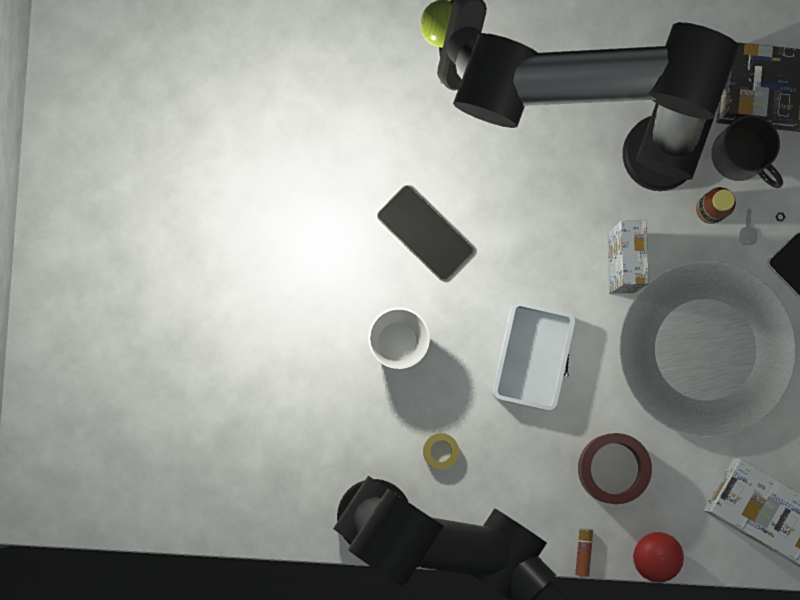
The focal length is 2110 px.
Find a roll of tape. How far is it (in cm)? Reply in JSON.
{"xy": [641, 462], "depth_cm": 311.3}
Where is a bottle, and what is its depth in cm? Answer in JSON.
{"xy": [715, 205], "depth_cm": 308.3}
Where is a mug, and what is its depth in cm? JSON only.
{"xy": [747, 150], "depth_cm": 319.7}
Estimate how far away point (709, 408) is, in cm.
316.2
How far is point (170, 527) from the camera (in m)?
3.138
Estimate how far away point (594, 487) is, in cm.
310.8
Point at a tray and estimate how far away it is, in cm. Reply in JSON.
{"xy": [533, 356], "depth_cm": 316.6}
